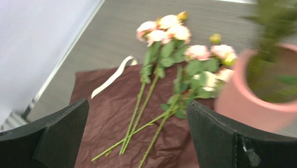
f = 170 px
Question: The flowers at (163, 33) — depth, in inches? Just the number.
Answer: 21.7

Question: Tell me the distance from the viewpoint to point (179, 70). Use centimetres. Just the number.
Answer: 51.0

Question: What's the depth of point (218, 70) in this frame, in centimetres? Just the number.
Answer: 46.6

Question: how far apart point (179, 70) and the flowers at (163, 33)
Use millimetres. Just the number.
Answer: 137

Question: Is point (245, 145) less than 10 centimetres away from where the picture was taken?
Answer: yes

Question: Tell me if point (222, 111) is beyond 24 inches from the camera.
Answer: no

